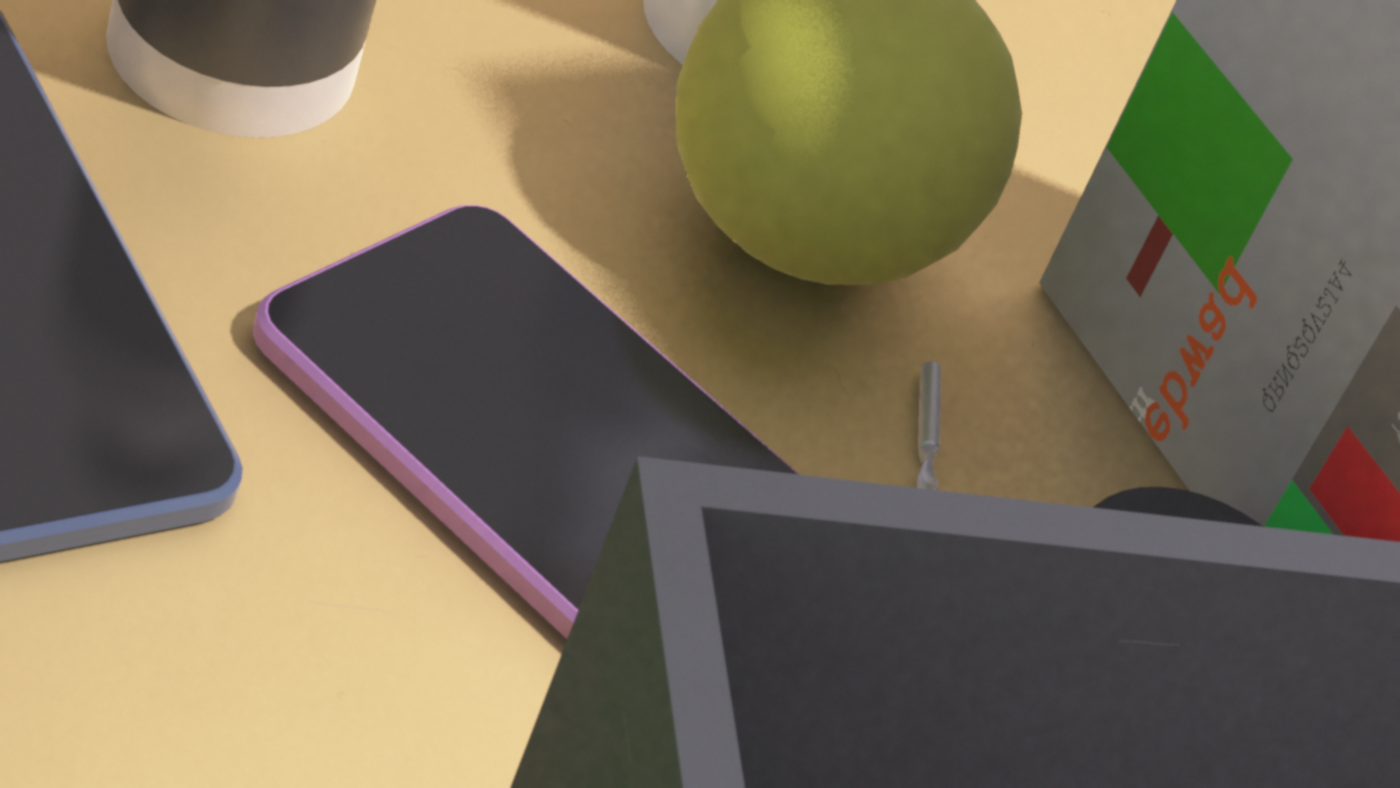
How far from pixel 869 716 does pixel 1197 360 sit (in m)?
0.197

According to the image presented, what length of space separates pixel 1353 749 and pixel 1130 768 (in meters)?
0.040

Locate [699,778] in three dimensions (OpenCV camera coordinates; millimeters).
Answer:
(0, 55, 441)

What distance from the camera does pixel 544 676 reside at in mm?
607

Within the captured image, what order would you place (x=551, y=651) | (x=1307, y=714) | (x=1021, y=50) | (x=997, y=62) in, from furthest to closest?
1. (x=1021, y=50)
2. (x=997, y=62)
3. (x=551, y=651)
4. (x=1307, y=714)

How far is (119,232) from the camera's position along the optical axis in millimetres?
652

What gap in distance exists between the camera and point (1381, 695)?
1.756ft

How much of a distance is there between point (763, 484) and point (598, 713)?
45mm

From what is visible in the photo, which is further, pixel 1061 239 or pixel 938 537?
pixel 1061 239

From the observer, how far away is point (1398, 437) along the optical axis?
63.8cm

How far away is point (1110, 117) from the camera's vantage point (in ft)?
2.609

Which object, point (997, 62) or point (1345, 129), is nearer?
point (1345, 129)

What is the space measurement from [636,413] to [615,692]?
0.592 feet

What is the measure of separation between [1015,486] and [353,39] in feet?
0.587

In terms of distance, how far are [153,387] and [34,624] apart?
0.062m

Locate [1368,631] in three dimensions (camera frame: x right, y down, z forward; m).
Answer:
(0.113, 0.040, 0.522)

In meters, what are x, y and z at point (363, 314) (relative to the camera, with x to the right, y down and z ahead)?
(-0.071, -0.017, 0.653)

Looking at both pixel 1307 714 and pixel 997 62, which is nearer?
pixel 1307 714

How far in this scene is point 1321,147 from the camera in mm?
646

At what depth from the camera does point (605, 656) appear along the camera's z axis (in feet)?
1.602

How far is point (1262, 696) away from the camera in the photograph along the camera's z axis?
1.744 ft

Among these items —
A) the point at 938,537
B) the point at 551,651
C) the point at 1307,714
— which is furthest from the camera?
the point at 551,651

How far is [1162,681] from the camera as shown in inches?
20.68
